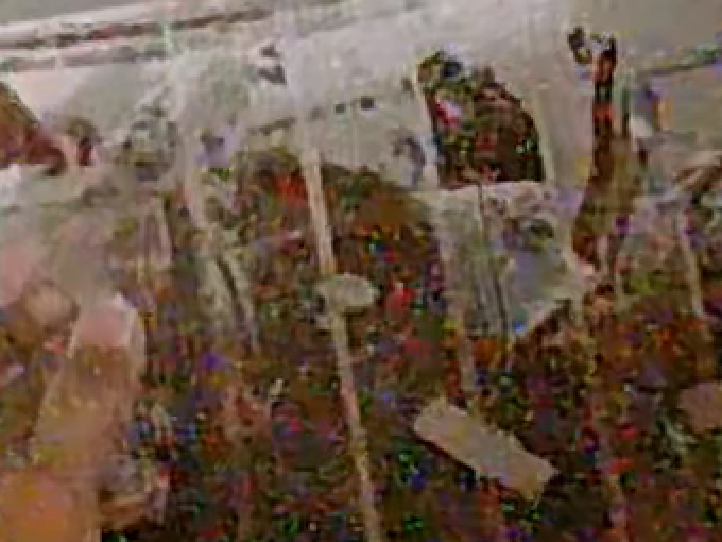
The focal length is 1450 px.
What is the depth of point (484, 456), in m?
0.473
